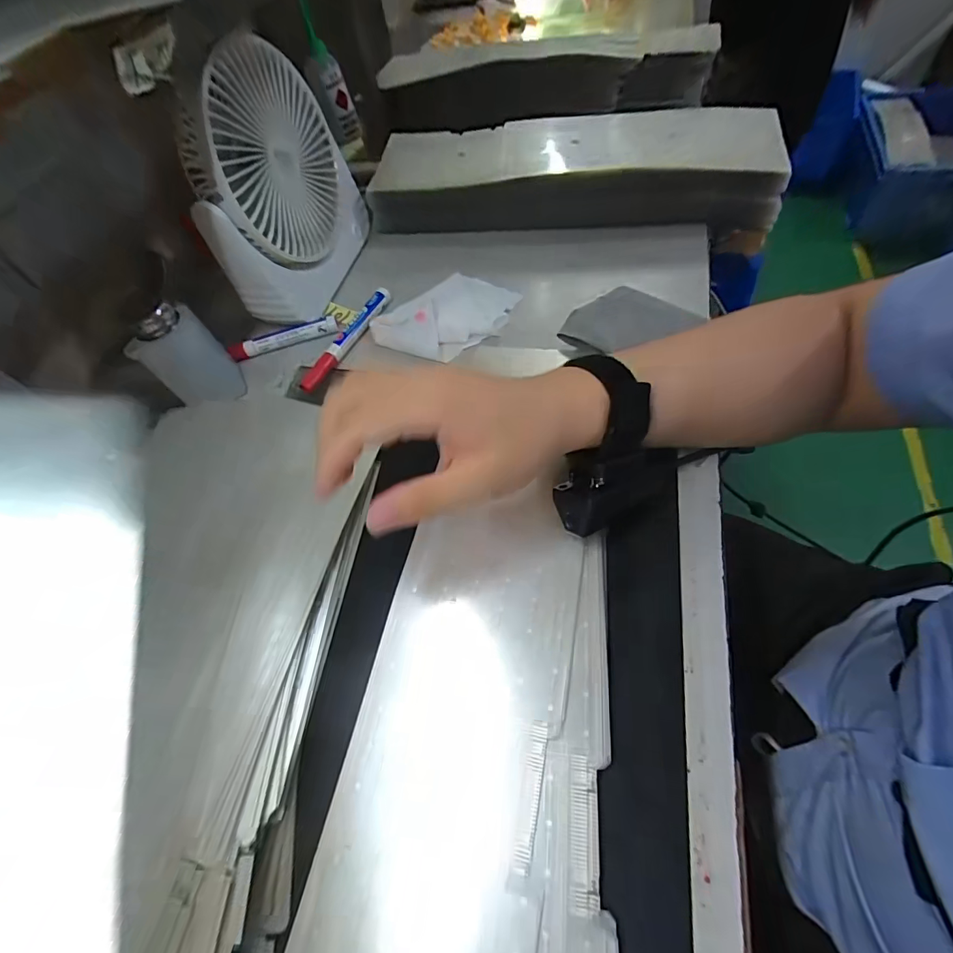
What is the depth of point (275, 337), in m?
0.448
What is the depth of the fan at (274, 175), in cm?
43.0
